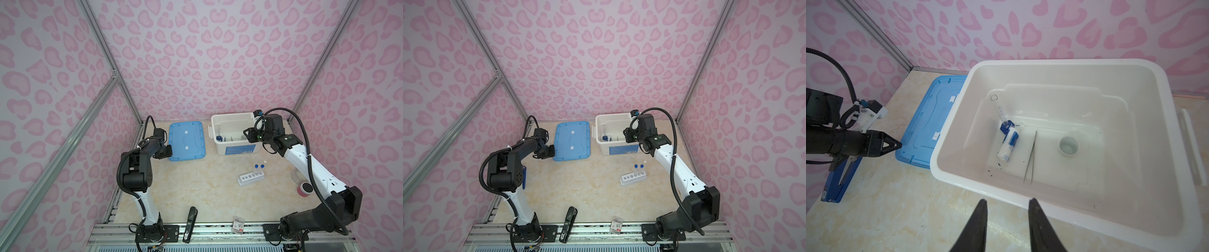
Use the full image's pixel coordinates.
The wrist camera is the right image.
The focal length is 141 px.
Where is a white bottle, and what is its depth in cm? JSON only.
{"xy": [1008, 144], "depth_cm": 35.9}
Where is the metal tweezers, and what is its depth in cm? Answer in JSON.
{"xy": [1032, 159], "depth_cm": 36.1}
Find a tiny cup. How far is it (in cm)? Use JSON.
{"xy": [1068, 146], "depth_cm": 35.3}
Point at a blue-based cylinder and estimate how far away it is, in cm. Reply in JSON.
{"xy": [1001, 111], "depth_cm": 40.8}
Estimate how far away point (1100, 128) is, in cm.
34.8
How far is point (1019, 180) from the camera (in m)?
0.34
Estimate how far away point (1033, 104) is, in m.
0.36
